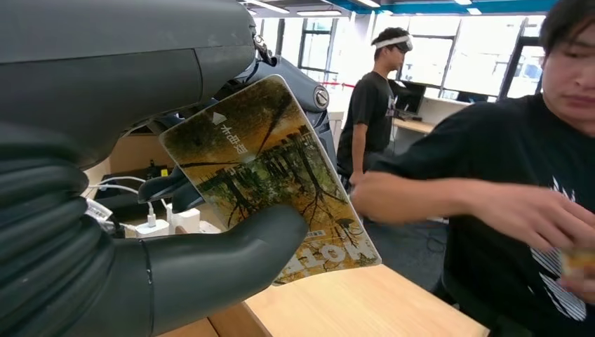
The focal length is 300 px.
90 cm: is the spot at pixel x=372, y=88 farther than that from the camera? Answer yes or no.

Yes

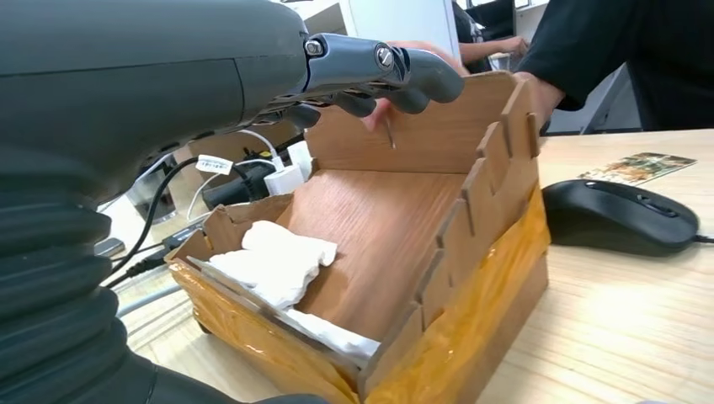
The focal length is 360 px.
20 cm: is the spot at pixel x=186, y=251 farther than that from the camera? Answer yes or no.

Yes

